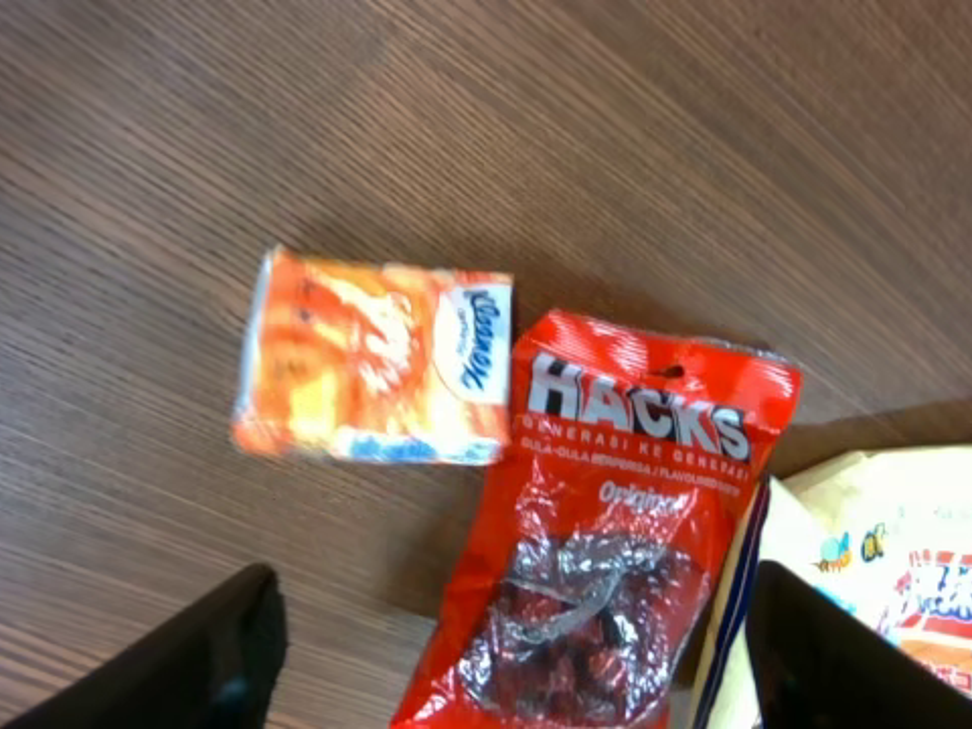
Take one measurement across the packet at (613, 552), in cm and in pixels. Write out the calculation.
True span ≈ 8.4 cm
Opposite edges: (481, 508), (712, 585)
Span in pixels = √((712 − 481)² + (585 − 508)²) = 243 px
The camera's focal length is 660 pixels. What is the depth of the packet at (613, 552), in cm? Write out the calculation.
Distance = focal length × true span / span in pixels = 660 × 8.4 / 243 = 22.8 cm
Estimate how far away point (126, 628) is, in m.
0.221
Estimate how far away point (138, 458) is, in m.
0.205
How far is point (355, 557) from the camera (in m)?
0.234
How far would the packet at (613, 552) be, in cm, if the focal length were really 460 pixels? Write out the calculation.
Distance = focal length × true span / span in pixels = 460 × 8.4 / 243 = 15.9 cm
